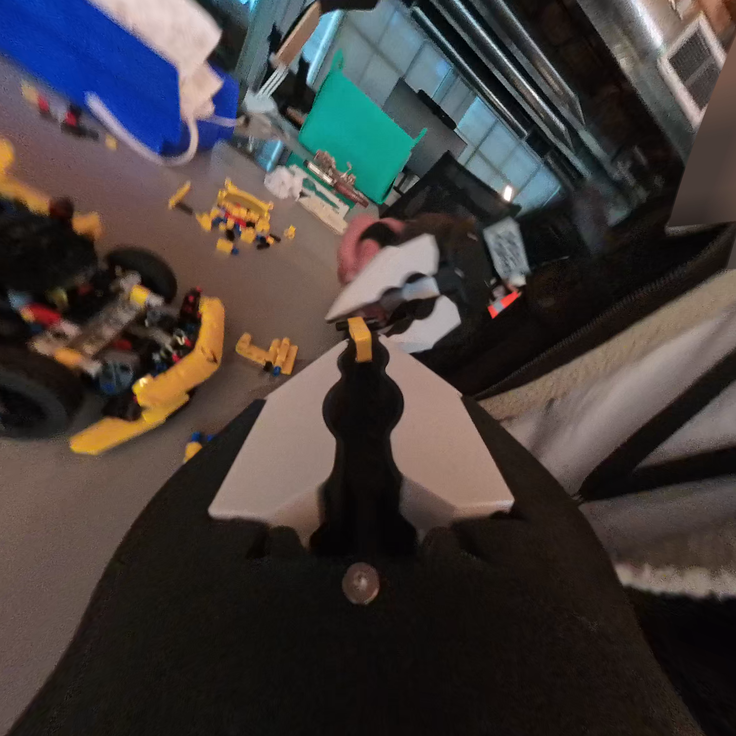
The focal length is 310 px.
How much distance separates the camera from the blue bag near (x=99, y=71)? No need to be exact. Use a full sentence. The z-distance from the camera to the blue bag near (x=99, y=71) is 341 mm.
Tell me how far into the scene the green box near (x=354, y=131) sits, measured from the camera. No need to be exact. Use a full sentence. The range from the camera to the green box near (x=354, y=131) is 1156 mm.
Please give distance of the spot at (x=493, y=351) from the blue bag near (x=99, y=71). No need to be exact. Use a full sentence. The actual distance between the spot at (x=493, y=351) and the blue bag near (x=99, y=71) is close to 528 mm.
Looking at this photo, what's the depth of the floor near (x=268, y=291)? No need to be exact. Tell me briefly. The floor near (x=268, y=291) is at a depth of 332 mm.
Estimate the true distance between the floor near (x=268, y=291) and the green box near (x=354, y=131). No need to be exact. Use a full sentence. The real-world distance between the floor near (x=268, y=291) and the green box near (x=354, y=131) is approximately 1151 mm.
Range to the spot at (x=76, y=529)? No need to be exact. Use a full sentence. Relative to the camera, the spot at (x=76, y=529) sits at a depth of 126 mm.
